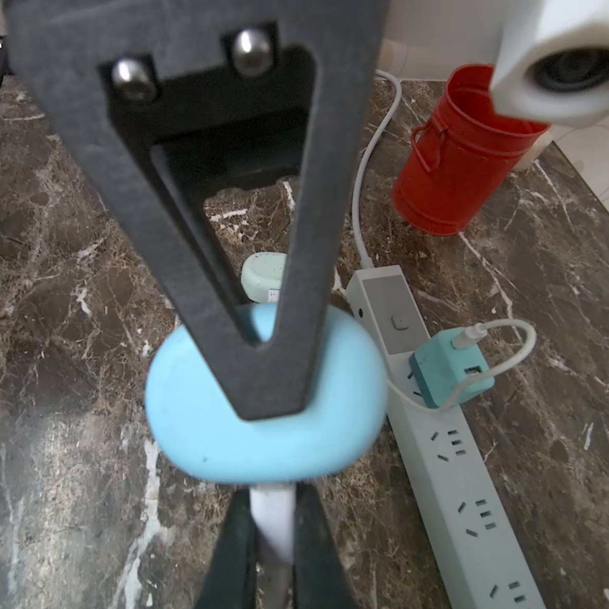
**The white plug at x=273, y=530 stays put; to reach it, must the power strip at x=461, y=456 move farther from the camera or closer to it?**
closer

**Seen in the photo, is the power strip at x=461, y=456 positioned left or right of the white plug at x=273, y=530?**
right

